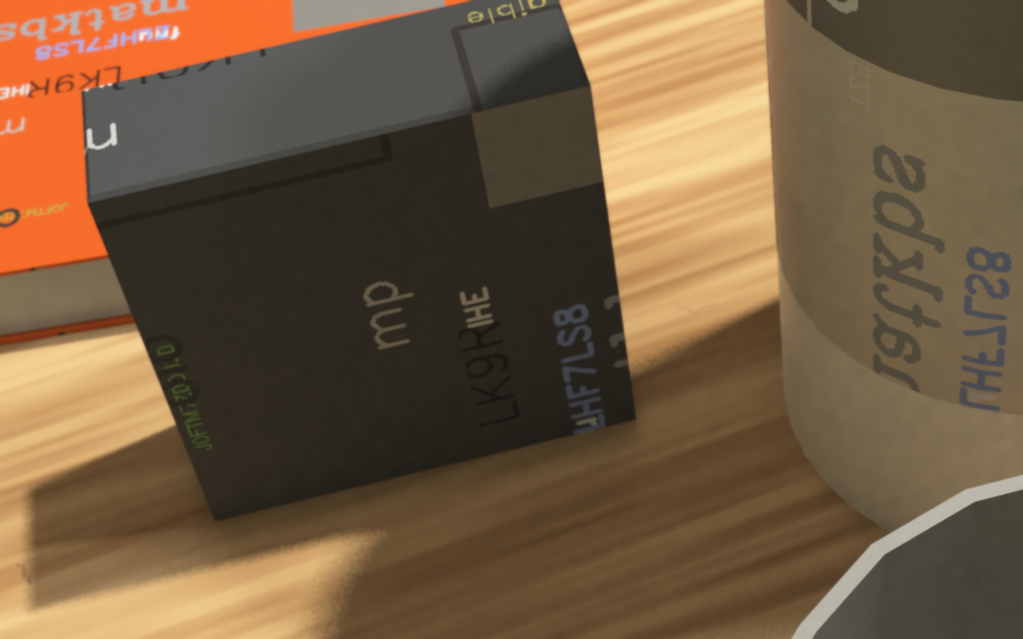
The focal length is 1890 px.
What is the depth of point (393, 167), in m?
0.306
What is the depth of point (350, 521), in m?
0.354
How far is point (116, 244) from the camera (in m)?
0.306
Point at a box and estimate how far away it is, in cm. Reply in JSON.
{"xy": [366, 249], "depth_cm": 31.7}
